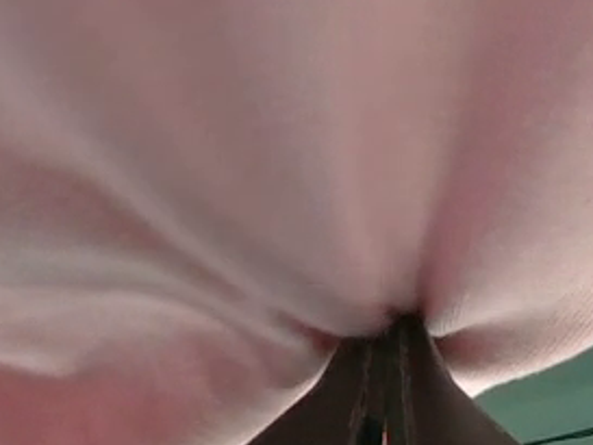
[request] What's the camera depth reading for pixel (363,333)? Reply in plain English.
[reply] Depth: 12.8 cm.
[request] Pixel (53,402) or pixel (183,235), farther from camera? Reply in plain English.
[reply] Pixel (53,402) lies farther out.
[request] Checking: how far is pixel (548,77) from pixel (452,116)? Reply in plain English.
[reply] Straight line: 1.2 cm.
